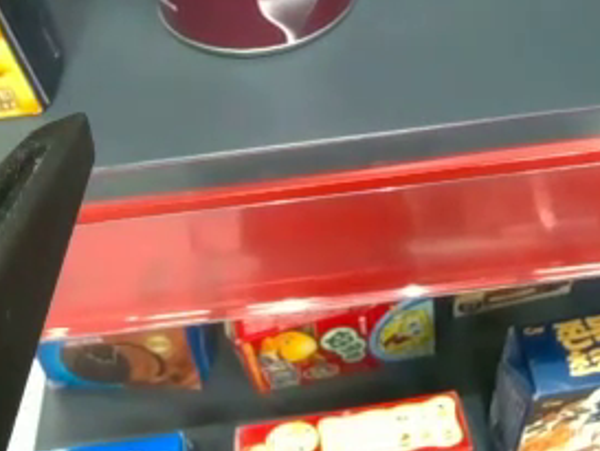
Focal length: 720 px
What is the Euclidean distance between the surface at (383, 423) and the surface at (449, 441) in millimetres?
Approximately 41 millimeters
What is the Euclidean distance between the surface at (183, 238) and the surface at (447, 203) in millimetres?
Approximately 70 millimeters
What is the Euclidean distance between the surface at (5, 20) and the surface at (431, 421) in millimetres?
Approximately 352 millimeters
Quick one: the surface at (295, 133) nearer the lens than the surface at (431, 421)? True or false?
True
